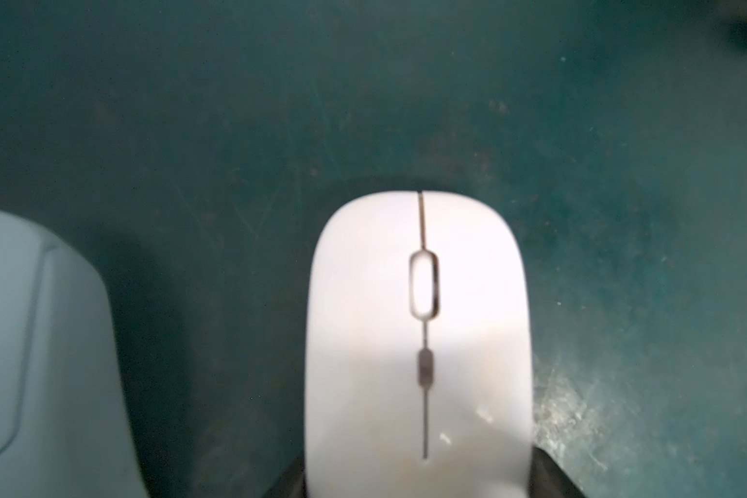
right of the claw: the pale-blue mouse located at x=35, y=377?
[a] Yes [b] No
b
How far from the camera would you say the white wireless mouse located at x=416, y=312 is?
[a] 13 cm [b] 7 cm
b
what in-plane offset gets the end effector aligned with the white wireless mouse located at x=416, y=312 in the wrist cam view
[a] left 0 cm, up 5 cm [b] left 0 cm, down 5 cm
a
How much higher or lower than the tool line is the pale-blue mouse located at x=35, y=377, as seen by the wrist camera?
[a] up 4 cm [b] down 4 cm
a
